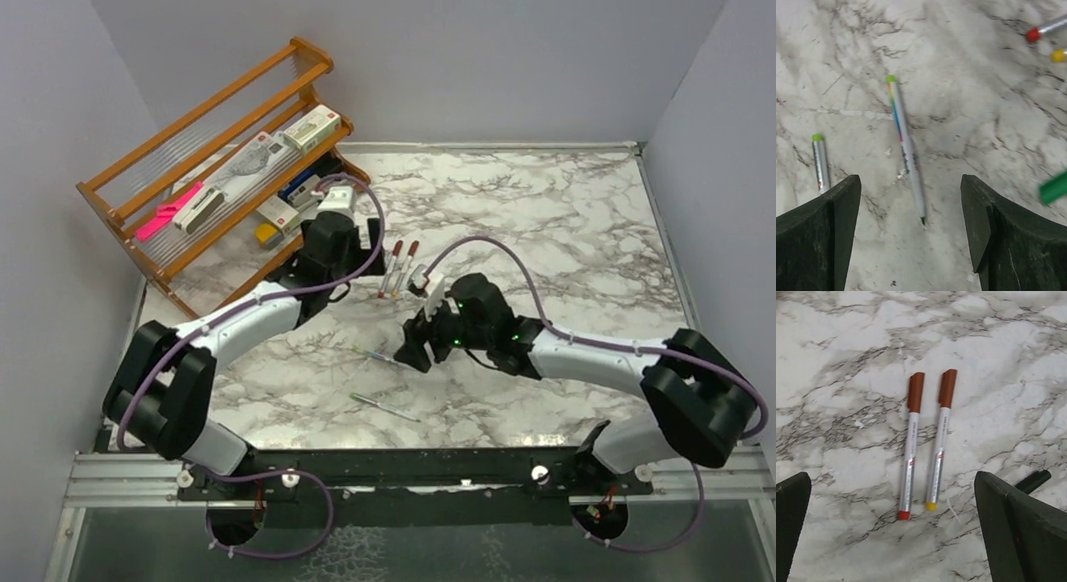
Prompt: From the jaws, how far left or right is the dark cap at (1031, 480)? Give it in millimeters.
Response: Right by 135 millimetres

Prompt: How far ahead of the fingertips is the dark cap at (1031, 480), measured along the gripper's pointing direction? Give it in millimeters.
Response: 75 millimetres

